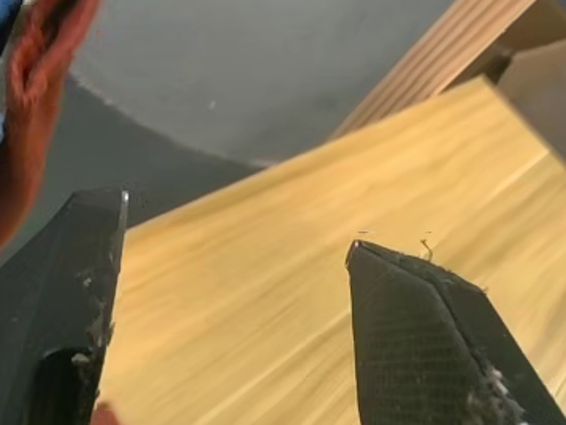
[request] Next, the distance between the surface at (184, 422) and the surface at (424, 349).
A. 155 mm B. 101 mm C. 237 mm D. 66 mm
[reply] C
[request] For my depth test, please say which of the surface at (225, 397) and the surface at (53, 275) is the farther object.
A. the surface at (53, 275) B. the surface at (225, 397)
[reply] B
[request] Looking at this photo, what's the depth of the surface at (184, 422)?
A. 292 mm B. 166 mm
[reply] A
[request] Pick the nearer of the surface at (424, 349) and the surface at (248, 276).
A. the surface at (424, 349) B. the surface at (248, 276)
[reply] A
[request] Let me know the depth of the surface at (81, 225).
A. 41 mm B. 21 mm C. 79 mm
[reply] C
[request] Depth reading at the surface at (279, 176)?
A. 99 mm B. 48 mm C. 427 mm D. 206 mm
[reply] C
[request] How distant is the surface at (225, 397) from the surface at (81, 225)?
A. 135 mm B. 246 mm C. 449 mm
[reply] B
